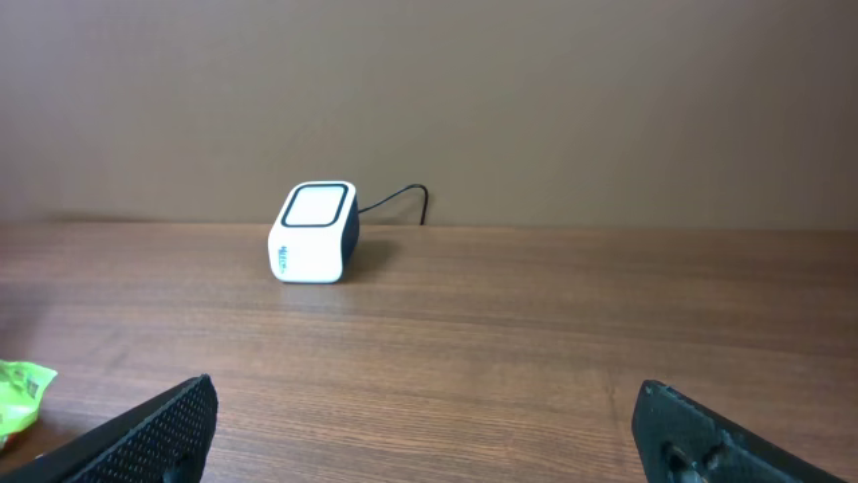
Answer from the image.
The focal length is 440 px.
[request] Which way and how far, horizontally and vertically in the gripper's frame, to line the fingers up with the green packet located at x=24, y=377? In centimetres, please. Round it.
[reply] Left by 30 centimetres, down by 15 centimetres
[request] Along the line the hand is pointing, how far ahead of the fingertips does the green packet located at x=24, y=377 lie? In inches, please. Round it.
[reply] Approx. 7 inches
